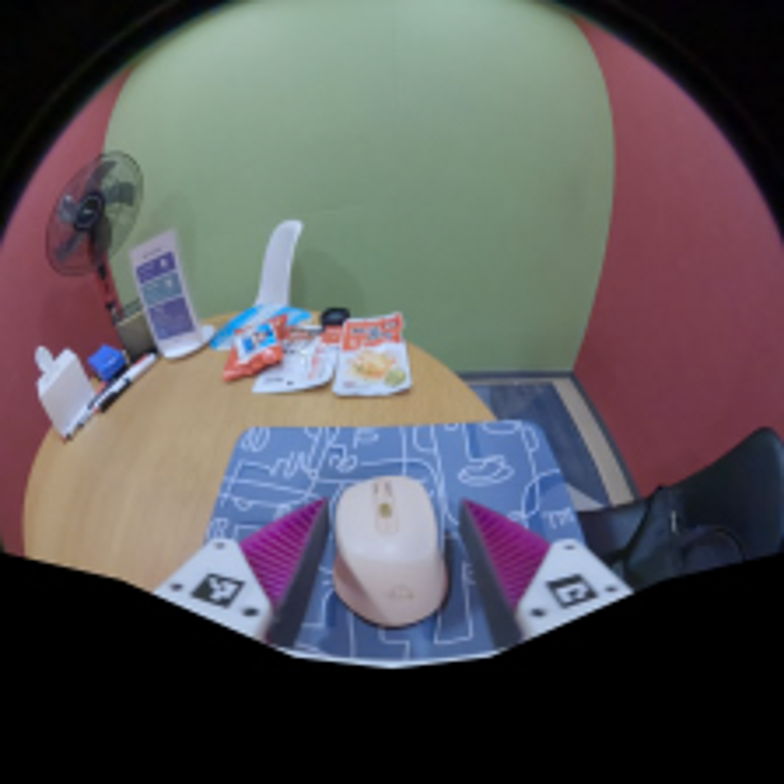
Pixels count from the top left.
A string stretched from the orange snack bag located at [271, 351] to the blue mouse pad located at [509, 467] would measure 11.6 inches.
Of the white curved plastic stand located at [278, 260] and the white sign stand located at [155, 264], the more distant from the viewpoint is the white curved plastic stand.
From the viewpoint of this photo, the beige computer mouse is 6.1 inches away.
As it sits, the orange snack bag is 1.3 inches tall.
